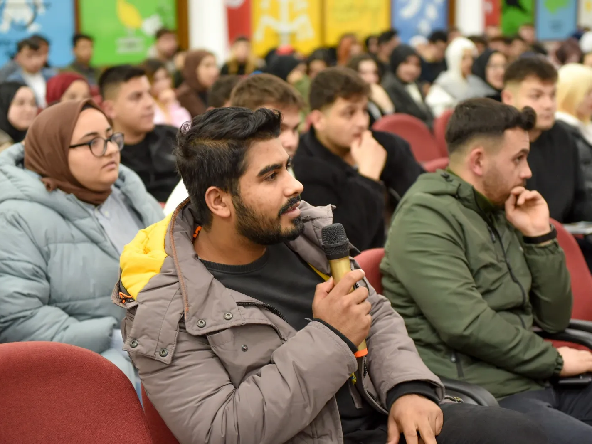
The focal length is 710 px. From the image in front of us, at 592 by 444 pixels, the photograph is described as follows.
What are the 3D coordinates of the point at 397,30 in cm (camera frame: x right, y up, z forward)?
(174, 328, 1220)

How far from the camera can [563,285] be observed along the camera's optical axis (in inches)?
89.9

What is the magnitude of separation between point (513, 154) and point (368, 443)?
1107 millimetres

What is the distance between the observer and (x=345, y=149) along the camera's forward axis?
131 inches

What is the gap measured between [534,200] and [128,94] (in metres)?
2.40

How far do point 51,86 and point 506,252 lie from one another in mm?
3442

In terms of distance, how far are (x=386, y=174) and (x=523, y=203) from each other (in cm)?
121

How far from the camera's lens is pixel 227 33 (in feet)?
33.7

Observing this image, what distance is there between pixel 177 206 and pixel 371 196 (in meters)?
1.56

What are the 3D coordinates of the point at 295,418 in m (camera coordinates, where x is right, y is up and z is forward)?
(0.00, -0.40, 1.47)

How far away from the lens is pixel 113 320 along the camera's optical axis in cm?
231

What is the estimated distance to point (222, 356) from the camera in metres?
1.52

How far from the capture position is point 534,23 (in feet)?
45.8

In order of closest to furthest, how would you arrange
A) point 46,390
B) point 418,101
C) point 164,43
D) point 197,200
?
1. point 46,390
2. point 197,200
3. point 418,101
4. point 164,43

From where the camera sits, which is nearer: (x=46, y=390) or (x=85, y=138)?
(x=46, y=390)

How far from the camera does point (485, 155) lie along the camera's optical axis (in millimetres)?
2319

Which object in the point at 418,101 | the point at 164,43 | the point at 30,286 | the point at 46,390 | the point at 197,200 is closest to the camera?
the point at 46,390

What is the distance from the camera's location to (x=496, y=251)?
7.45 feet

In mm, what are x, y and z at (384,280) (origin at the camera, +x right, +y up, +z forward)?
(279, -186, 2249)

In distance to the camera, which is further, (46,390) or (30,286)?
(30,286)

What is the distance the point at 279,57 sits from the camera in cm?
828

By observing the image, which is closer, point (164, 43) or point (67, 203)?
point (67, 203)

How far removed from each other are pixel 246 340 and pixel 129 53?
9165 millimetres
